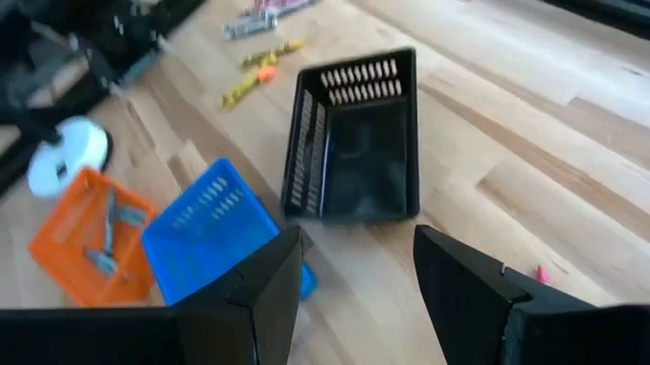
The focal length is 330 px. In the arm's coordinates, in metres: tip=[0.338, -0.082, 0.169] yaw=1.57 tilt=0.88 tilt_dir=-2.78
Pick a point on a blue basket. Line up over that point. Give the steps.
Blue basket: pixel (215, 224)
Where the gripper would land: (432, 295)
Error right in the picture ≈ -0.214 m
Error up in the picture ≈ 0.079 m
Picture right, in the arm's axes = (cos(yaw), sin(yaw)) = (cos(1.57), sin(1.57)) = (0.001, 1.000)
Picture up, in the arm's axes = (-sin(yaw), cos(yaw)) = (-1.000, 0.001)
Move = error right × picture right + error up × picture up = -0.214 × (0.001, 1.000) + 0.079 × (-1.000, 0.001) = (-0.079, -0.214) m
New position = tip + move = (0.338, -0.082) + (-0.079, -0.214) = (0.259, -0.296) m
Length of the move = √((-0.079)² + (-0.214)²) = 0.228 m
Lined up to begin with (within 0.02 m)? 0.228 ≥ 0.02, so no
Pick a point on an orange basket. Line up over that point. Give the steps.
Orange basket: pixel (71, 233)
Where the gripper would land: (432, 295)
Error right in the picture ≈ -0.408 m
Error up in the picture ≈ 0.081 m
Picture right, in the arm's axes = (cos(yaw), sin(yaw)) = (cos(1.57), sin(1.57)) = (0.001, 1.000)
Picture up, in the arm's axes = (-sin(yaw), cos(yaw)) = (-1.000, 0.001)
Move = error right × picture right + error up × picture up = -0.408 × (0.001, 1.000) + 0.081 × (-1.000, 0.001) = (-0.081, -0.408) m
New position = tip + move = (0.338, -0.082) + (-0.081, -0.408) = (0.257, -0.490) m
Length of the move = √((-0.081)² + (-0.408)²) = 0.416 m
Lined up to begin with (within 0.02 m)? 0.416 ≥ 0.02, so no
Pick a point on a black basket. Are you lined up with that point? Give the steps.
Black basket: pixel (350, 166)
Where the gripper would land: (432, 295)
Error right in the picture ≈ -0.062 m
Error up in the picture ≈ 0.122 m
Picture right, in the arm's axes = (cos(yaw), sin(yaw)) = (cos(1.57), sin(1.57)) = (0.001, 1.000)
Picture up, in the arm's axes = (-sin(yaw), cos(yaw)) = (-1.000, 0.001)
Move = error right × picture right + error up × picture up = -0.062 × (0.001, 1.000) + 0.122 × (-1.000, 0.001) = (-0.122, -0.062) m
New position = tip + move = (0.338, -0.082) + (-0.122, -0.062) = (0.216, -0.144) m
Length of the move = √((-0.122)² + (-0.062)²) = 0.137 m
Lined up (within 0.02 m)? 0.137 ≥ 0.02, so no
